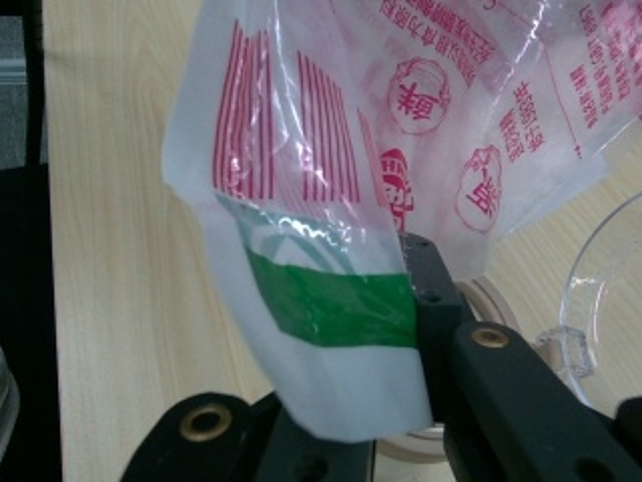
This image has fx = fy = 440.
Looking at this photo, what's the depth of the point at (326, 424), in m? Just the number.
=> 0.062
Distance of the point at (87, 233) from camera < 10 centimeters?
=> No.
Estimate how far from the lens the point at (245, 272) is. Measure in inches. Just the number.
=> 2.8
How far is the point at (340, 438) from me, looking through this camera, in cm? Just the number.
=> 6.0
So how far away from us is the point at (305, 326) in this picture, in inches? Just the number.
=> 2.7
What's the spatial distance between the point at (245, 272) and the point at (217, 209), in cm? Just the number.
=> 1.1
